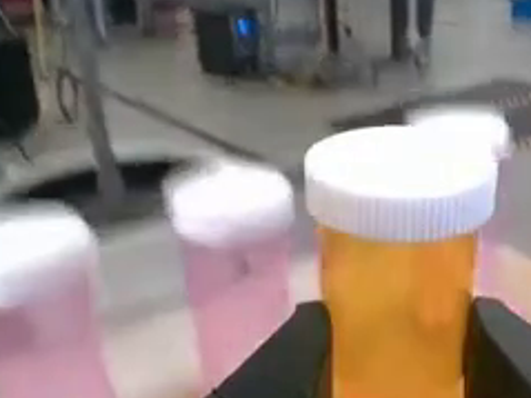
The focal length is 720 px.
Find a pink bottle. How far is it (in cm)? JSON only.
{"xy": [232, 196], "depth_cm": 15.5}
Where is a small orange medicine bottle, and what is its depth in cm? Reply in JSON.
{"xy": [398, 183], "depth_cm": 9.2}
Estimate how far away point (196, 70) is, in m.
4.88
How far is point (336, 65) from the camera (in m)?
4.60
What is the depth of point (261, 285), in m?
0.16
